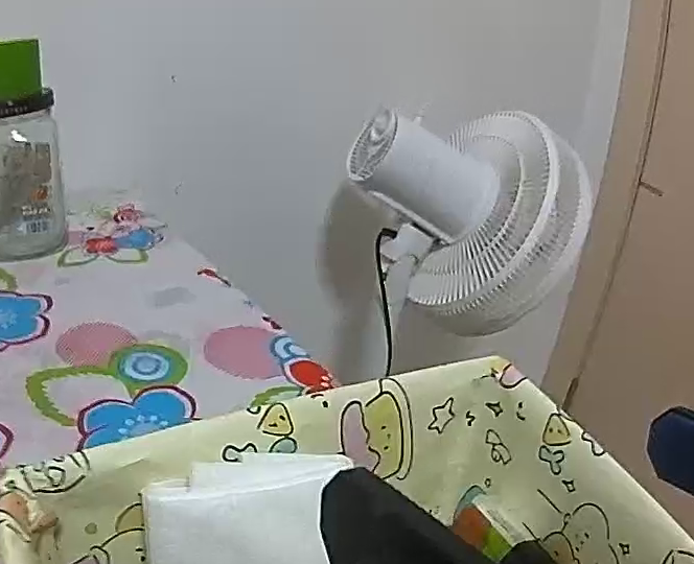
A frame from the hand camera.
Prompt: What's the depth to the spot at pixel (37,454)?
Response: 0.30 m

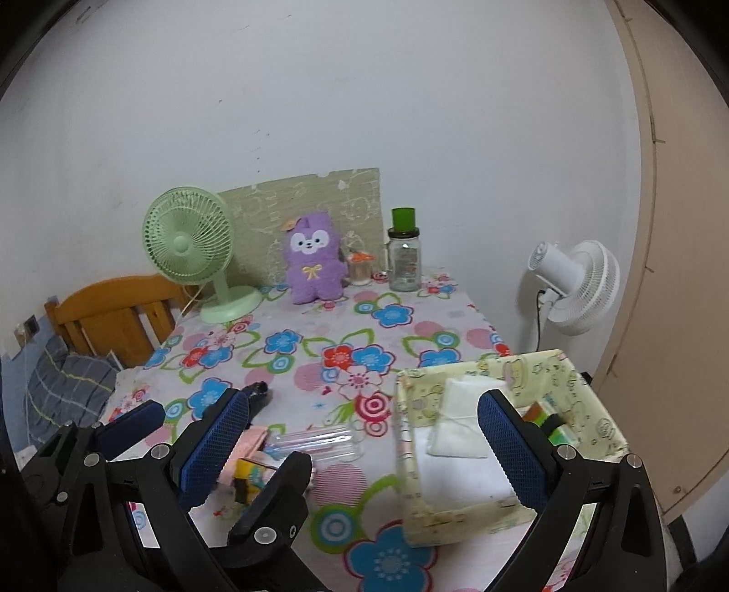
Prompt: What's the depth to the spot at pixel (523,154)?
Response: 0.61 m

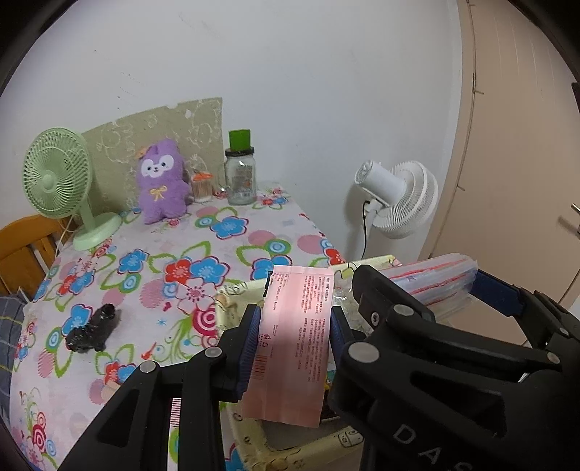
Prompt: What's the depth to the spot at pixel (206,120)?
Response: 0.51 m

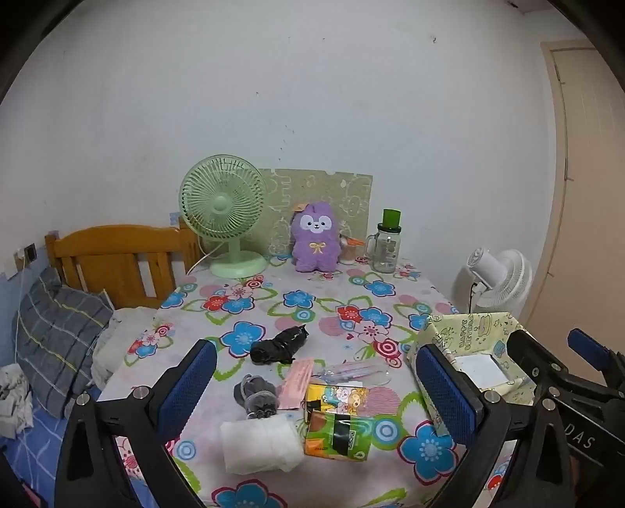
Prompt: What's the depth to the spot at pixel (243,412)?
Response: 0.27 m

